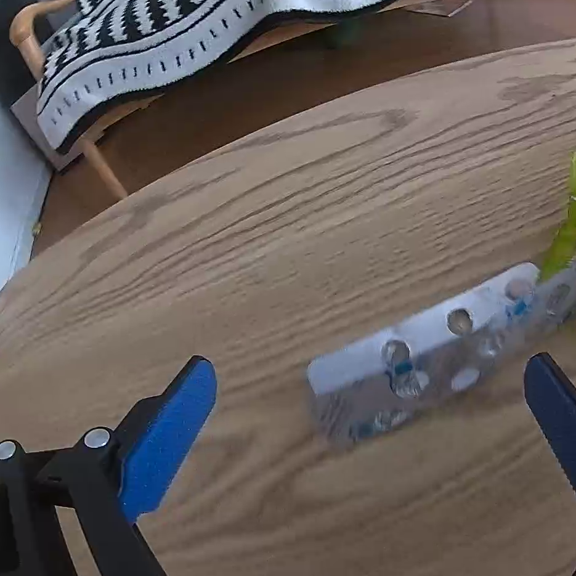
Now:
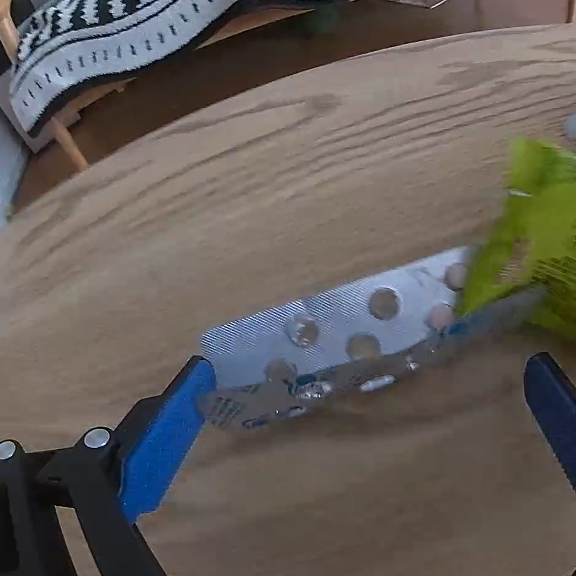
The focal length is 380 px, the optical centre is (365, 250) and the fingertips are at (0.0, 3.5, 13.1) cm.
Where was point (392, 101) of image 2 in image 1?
[465, 116]
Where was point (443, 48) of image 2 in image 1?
[492, 65]
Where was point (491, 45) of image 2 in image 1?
[535, 60]
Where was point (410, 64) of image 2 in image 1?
[467, 81]
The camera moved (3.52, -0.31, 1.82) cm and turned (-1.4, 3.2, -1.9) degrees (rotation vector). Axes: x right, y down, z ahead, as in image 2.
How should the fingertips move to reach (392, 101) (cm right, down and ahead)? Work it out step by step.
Same point in image 1: (465, 116)
Lens distortion: too large to triangulate
Depth by eye ≈ 20.7 cm
Right of the camera ≈ 1.5 cm
Down from the camera ≈ -8.6 cm
Offset = (right, down, depth) - fingertips = (1.5, -8.6, 20.7) - (0.0, 3.5, 13.1) = (1.5, -12.1, 7.6) cm
Between the fingers? no
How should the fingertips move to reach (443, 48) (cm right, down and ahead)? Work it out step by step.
Same point in image 1: (492, 65)
Lens distortion: too large to triangulate
Depth by eye ≈ 23.8 cm
Right of the camera ≈ 5.5 cm
Down from the camera ≈ -14.3 cm
Offset = (right, down, depth) - fingertips = (5.5, -14.3, 23.8) - (0.0, 3.5, 13.1) = (5.5, -17.8, 10.7) cm
Between the fingers? no
